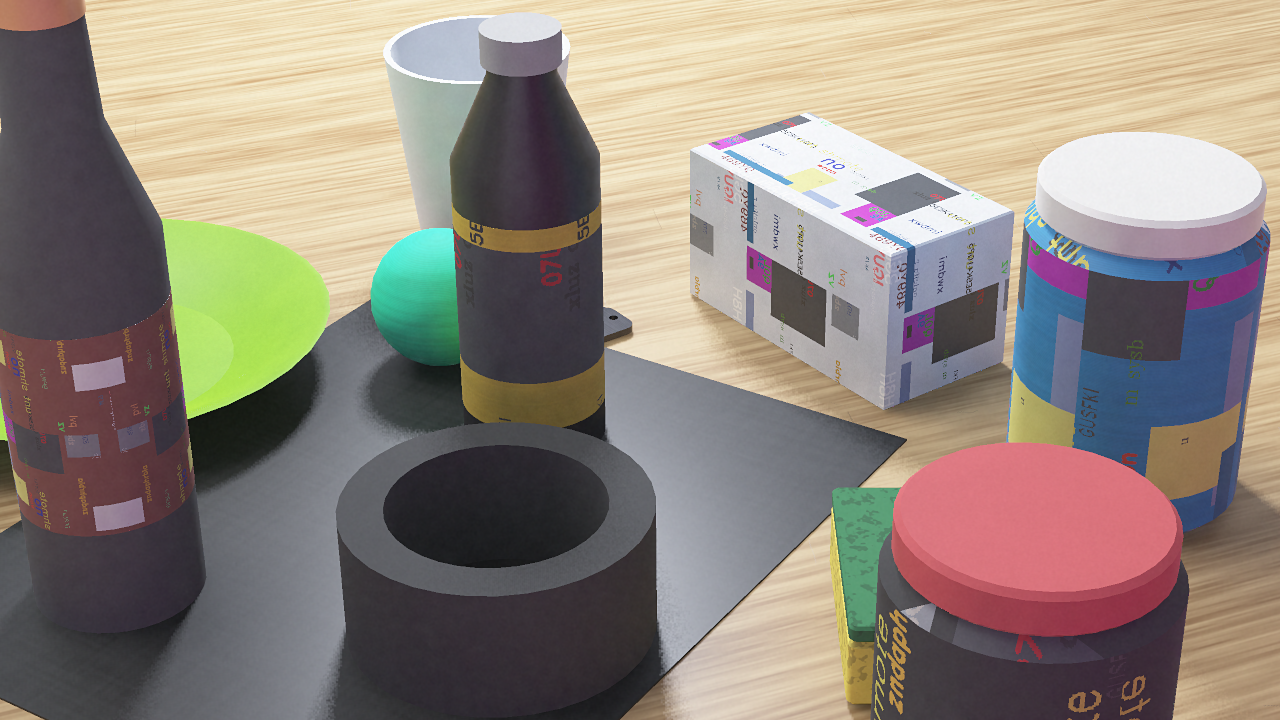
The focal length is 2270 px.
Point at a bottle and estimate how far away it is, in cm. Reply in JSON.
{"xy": [528, 238], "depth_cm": 82.8}
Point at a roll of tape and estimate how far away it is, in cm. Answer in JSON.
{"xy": [506, 613], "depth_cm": 71.9}
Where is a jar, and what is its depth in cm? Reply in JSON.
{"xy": [1029, 591], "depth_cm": 61.6}
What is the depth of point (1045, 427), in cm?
81.6
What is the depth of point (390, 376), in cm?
93.6
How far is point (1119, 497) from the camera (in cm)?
65.6
